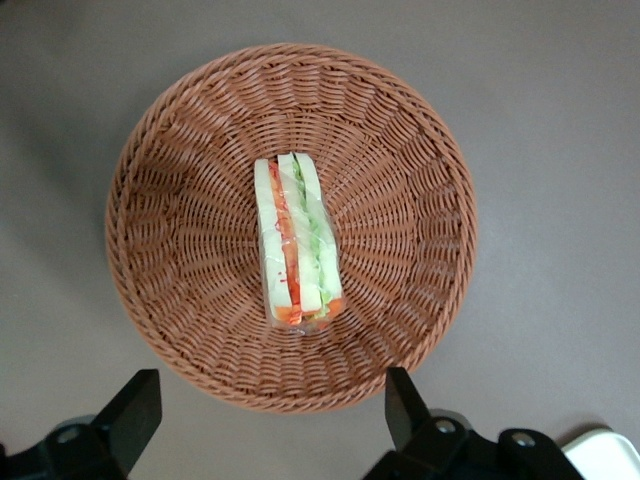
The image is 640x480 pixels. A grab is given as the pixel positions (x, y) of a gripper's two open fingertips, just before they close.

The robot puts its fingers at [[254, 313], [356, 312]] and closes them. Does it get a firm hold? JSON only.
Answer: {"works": true}

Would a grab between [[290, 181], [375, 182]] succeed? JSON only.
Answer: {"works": false, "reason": "slips"}

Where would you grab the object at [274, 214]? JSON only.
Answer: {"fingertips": [[252, 263], [353, 259]]}

